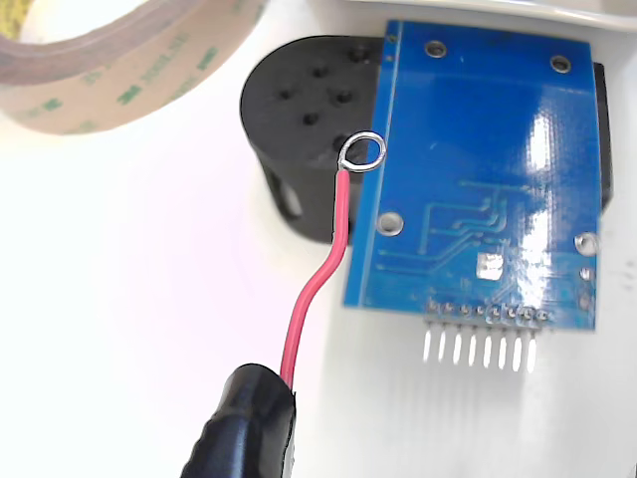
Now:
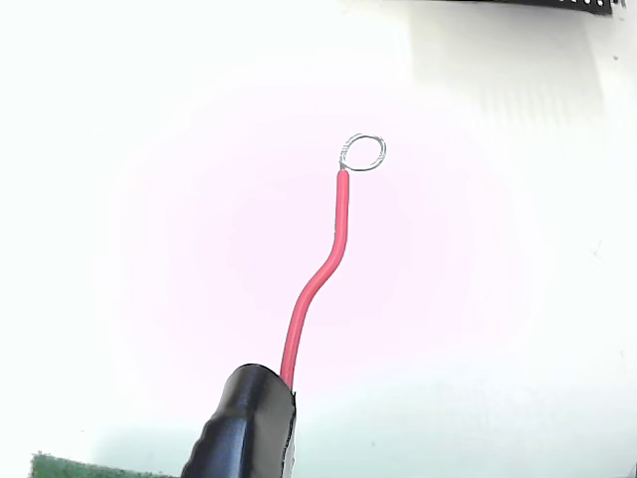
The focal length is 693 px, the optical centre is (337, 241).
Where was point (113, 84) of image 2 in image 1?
[53, 316]
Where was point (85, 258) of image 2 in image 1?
out of view
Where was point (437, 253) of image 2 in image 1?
out of view
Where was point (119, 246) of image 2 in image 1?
out of view
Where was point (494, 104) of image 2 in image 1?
[402, 394]
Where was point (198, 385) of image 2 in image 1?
out of view
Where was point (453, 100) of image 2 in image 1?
[361, 387]
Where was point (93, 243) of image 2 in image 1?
out of view
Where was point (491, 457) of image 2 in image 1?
out of view
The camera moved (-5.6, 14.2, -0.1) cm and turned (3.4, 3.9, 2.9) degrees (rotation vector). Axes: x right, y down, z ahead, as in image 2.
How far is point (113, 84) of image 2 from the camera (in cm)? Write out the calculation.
In image 1: (53, 316)
Lens distortion: too large to triangulate
Depth by eye: about 30.9 cm
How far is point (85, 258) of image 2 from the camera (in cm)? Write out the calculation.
In image 1: out of view, so can't triangulate
Depth by eye: about 26.7 cm
